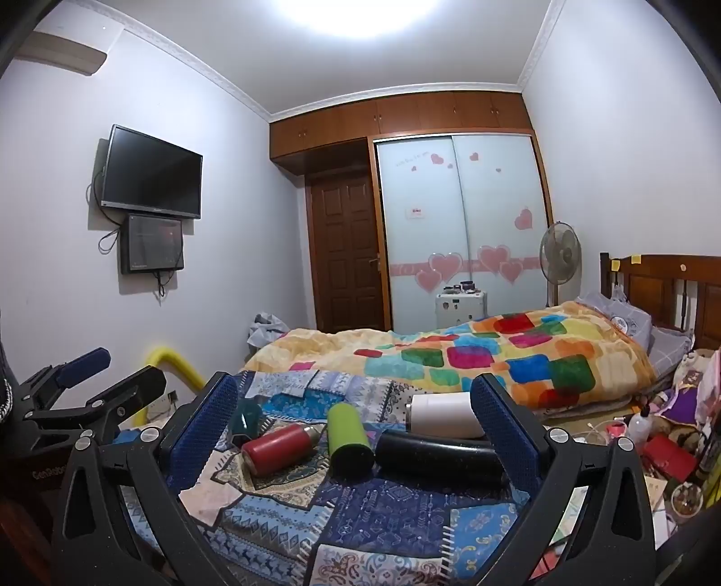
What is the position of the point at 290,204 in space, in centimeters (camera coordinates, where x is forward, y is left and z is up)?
(289.9, 68.1, 104.0)

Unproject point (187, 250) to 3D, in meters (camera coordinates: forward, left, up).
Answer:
(1.473, 1.011, 0.294)

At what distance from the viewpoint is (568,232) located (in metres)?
1.441

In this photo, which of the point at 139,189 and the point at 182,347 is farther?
the point at 182,347

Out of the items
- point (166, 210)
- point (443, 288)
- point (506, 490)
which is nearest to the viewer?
point (506, 490)

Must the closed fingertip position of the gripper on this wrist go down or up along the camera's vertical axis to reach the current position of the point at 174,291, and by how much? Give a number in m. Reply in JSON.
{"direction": "up", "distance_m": 0.080}

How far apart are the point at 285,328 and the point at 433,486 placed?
6.366 feet

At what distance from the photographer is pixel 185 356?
4.610ft

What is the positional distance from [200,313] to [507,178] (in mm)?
2561

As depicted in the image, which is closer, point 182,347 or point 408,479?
point 408,479

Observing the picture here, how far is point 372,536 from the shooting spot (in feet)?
0.760

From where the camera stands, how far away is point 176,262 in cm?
131.1

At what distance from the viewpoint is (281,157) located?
2480 mm

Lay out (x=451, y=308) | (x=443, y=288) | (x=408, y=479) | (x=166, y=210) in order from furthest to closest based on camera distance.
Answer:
(x=443, y=288) > (x=451, y=308) > (x=166, y=210) > (x=408, y=479)

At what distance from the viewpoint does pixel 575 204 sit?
1449 mm

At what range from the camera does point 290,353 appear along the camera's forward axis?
1.024 m

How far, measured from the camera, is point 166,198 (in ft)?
3.958

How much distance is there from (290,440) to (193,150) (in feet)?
6.146

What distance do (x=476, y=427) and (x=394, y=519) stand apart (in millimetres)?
205

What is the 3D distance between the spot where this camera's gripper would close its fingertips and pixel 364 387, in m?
0.647

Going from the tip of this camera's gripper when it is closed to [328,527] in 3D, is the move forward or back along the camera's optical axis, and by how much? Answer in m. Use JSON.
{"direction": "forward", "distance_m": 0.123}

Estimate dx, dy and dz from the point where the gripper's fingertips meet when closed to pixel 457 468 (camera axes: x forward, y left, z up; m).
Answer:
(0.167, -0.135, -0.183)

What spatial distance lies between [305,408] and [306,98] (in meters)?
2.652

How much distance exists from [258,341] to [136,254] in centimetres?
111.6

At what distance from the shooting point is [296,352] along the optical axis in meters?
1.042

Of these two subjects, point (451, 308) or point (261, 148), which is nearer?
point (451, 308)

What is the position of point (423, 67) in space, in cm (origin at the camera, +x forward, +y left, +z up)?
(168.7, -59.4, 194.3)
